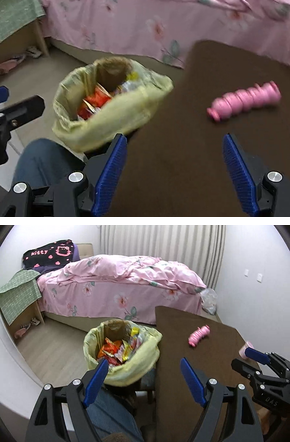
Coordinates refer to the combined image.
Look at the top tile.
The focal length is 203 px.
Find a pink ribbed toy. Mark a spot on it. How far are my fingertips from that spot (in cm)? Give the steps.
Where the fingertips would meet: pixel (176, 143), depth ≈ 12.9 cm
Pink ribbed toy: pixel (243, 101), depth ≈ 32.9 cm
Ahead = object depth - fingertip depth = 32.9 - 12.9 = 20.0 cm
Right of the fingertips ≈ 11.5 cm
Down from the fingertips ≈ -1.3 cm
Straight-line distance = √(ahead² + right² + down²) = √(20.0² + 11.5² + (-1.3)²) = 23.1 cm
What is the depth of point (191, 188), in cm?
23.1
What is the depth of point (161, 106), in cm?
33.9
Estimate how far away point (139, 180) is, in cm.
23.7
